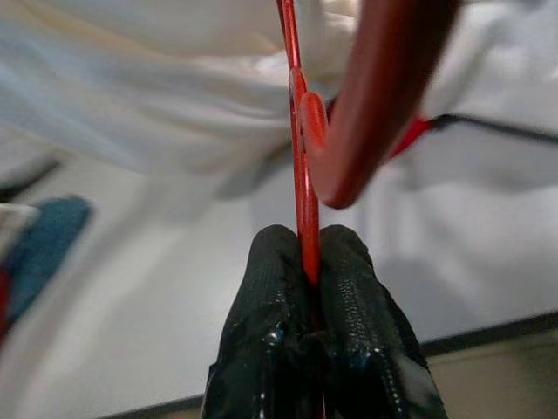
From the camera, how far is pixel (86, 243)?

40.4 cm

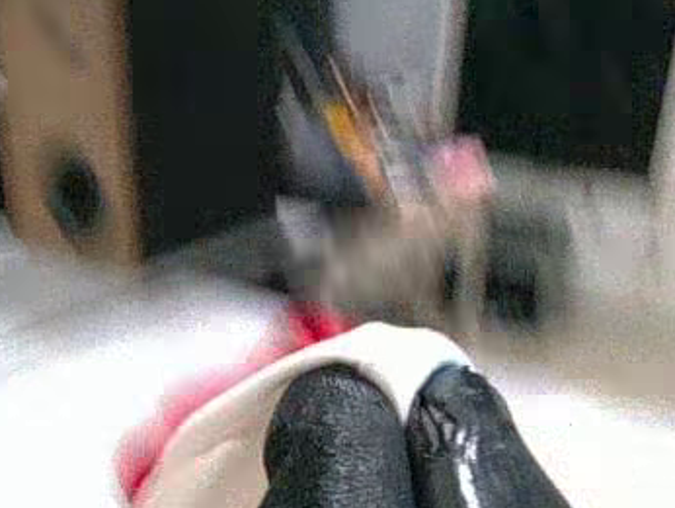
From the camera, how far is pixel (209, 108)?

93.9 cm

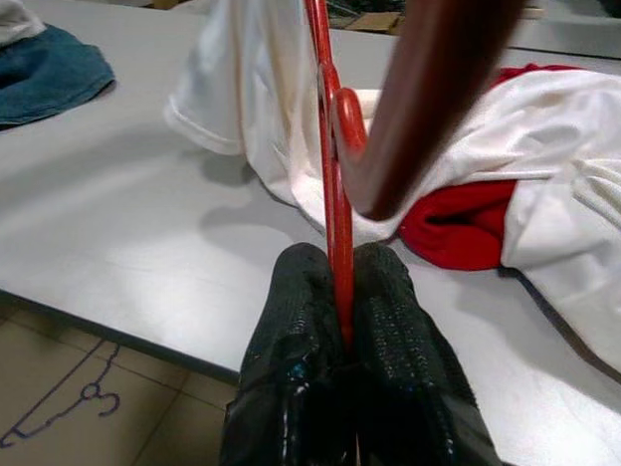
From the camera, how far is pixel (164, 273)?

26.0 cm

